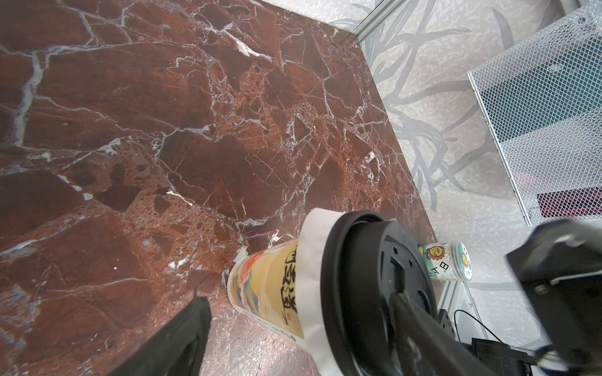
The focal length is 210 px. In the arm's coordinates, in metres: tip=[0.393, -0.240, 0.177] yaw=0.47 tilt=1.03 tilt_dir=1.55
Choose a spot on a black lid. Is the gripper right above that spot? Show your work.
Black lid: at (358, 293)
Spot straight below the gripper: (299, 306)
Error right in the image ≈ 0.013 m
Error up in the image ≈ 0.006 m
Image right, in the arm's axes = (cos(yaw), sin(yaw)) = (cos(0.47), sin(0.47)) = (0.892, 0.453)
Image up, in the arm's axes = (-sin(yaw), cos(yaw)) = (-0.453, 0.892)
Move = error right × image right + error up × image up = 0.013 × (0.892, 0.453) + 0.006 × (-0.453, 0.892) = (0.009, 0.011) m
Goal = tip + move = (0.393, -0.240) + (0.009, 0.011) = (0.402, -0.229) m
Distance to move = √(0.009² + 0.011²) = 0.014 m
Lined up (within 0.02 m)? 0.014 < 0.02, so yes
